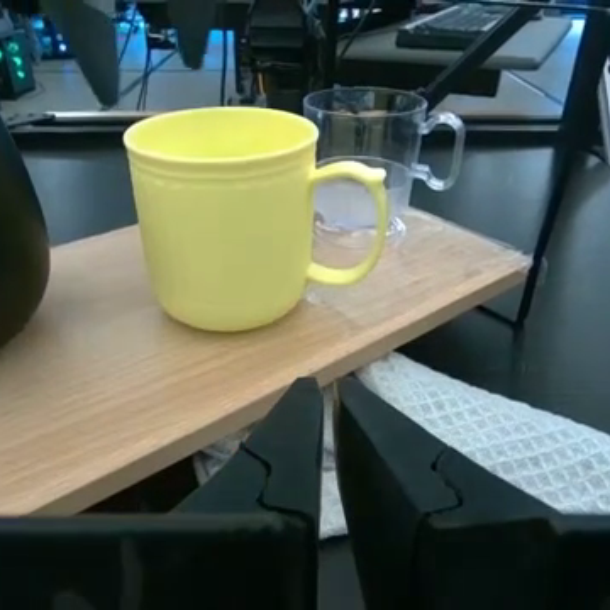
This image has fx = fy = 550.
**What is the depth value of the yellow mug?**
0.240 m

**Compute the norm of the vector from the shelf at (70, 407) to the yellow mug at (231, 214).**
0.108 m

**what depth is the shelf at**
0.232 m

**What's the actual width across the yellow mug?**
0.115 m

